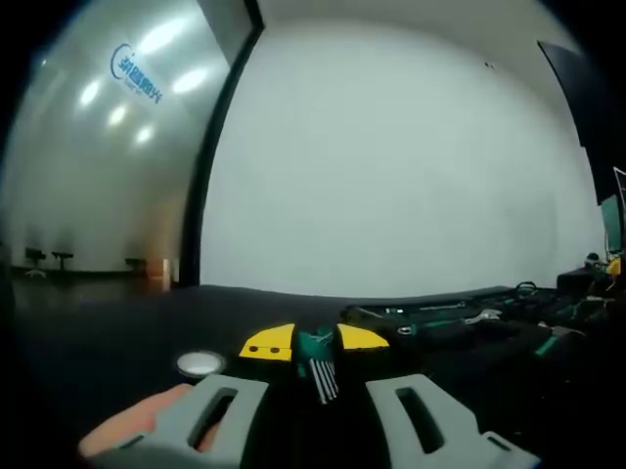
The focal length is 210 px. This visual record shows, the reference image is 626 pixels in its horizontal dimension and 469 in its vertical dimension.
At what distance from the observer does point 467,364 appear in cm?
11.2

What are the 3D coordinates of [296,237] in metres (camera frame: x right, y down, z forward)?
(-0.063, 0.009, 0.639)

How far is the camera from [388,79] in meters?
0.696

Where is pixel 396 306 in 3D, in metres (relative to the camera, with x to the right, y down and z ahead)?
(0.147, 0.132, 0.350)

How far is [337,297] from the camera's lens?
58.3 cm

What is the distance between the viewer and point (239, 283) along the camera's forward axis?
630 millimetres

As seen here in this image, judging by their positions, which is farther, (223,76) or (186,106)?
(223,76)

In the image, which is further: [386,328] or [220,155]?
[220,155]

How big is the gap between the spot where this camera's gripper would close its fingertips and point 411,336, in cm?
14.8

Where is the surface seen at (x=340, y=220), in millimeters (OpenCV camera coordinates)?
(73, -46, 640)

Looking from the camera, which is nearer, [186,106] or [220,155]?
[186,106]

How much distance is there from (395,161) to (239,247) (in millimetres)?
604

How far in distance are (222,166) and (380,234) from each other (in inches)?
23.56

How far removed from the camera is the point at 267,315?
0.345 meters

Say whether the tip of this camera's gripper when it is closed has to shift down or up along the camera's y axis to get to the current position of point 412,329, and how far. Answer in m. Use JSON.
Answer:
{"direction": "down", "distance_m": 0.067}

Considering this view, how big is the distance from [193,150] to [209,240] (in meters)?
0.336

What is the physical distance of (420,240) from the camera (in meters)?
0.627

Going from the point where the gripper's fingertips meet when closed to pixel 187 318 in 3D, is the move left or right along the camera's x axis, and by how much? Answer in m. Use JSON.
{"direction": "left", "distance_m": 0.203}

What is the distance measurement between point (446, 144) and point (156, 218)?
1058 mm

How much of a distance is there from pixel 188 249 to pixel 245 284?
243mm

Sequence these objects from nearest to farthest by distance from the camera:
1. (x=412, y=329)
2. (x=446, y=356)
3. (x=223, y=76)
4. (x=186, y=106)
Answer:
(x=446, y=356), (x=412, y=329), (x=186, y=106), (x=223, y=76)

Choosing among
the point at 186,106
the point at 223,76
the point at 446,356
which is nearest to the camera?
the point at 446,356

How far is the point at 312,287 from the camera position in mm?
623

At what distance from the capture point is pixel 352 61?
71.3 cm

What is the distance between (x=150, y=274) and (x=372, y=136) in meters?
0.857

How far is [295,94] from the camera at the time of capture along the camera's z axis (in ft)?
2.281

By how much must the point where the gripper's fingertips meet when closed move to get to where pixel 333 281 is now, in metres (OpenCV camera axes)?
(0.050, 0.093, 0.499)
